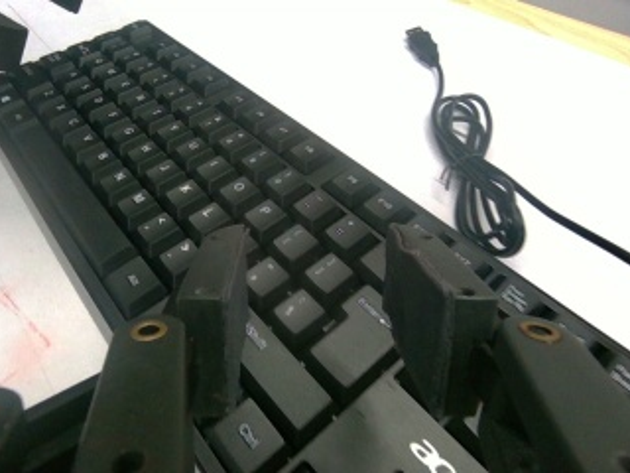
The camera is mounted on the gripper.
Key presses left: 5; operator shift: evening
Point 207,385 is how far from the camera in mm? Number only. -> 74
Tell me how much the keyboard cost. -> I can't tell the keyboard's price from a photo.
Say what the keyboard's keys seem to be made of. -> They seem to be made of plastic.
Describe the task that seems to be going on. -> The gripper seems to be positioned over a keyboard, perhaps to press a key or pick it up.
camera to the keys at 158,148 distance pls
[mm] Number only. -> 202
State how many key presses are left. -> 5 key presses
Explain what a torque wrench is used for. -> A torque wrench is used to tighten bolts or nuts to a specific torque.
